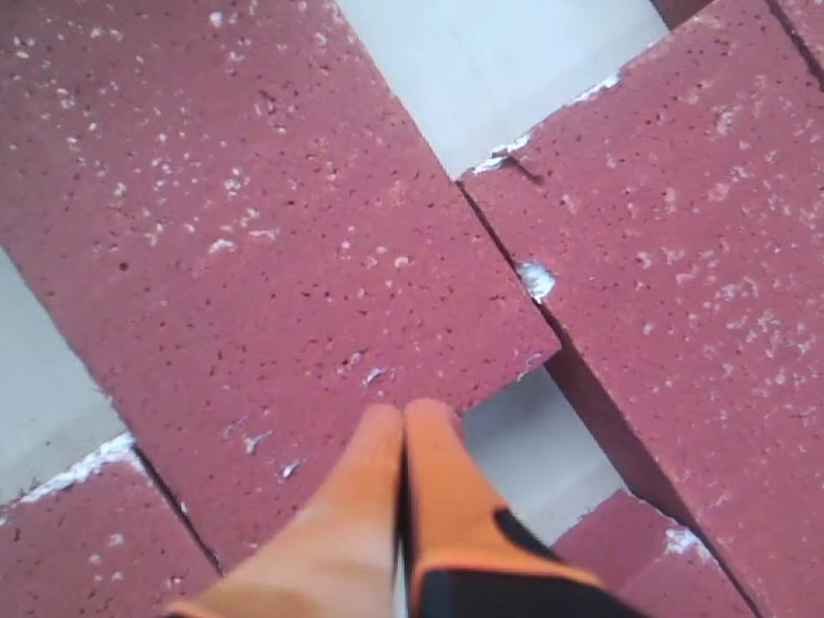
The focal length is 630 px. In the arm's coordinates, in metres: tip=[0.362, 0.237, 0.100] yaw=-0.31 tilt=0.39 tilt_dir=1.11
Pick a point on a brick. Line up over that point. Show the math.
Brick: pixel (233, 219)
Where the gripper would land: (390, 396)
Error right in the picture ≈ -0.046 m
Error up in the picture ≈ 0.051 m
Picture right, in the arm's axes = (cos(yaw), sin(yaw)) = (cos(-0.31), sin(-0.31)) = (0.952, -0.305)
Picture up, in the arm's axes = (-sin(yaw), cos(yaw)) = (0.305, 0.952)
Move = error right * picture right + error up * picture up = -0.046 * (0.952, -0.305) + 0.051 * (0.305, 0.952) = (-0.028, 0.063) m
New position = tip + move = (0.362, 0.237) + (-0.028, 0.063) = (0.334, 0.300) m
Distance to move = sqrt((-0.028)^2 + 0.063^2) = 0.069 m
Lined up to begin with (within 0.02 m)? 0.069 >= 0.02, so no
